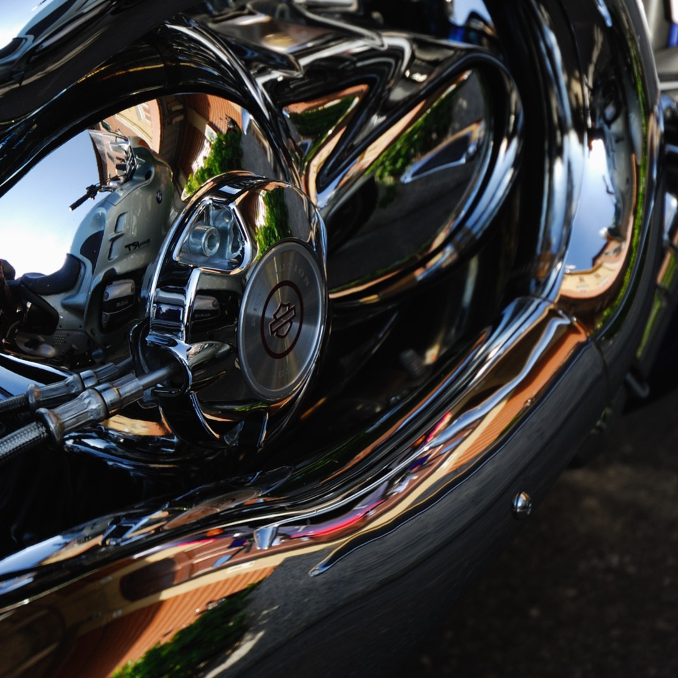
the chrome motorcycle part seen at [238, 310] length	120 mm
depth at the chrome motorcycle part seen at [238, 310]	735 mm
